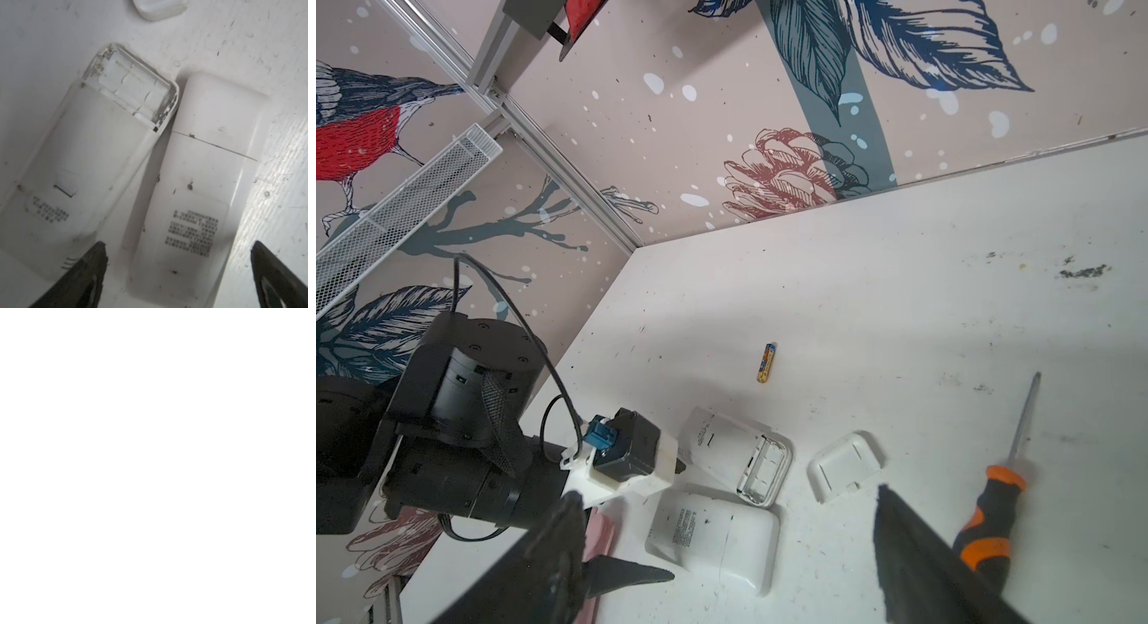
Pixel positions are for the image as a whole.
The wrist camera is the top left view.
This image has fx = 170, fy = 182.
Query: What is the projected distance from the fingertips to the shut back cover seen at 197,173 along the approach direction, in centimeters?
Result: Approximately 1.9 cm
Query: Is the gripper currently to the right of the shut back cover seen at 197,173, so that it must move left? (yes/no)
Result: No
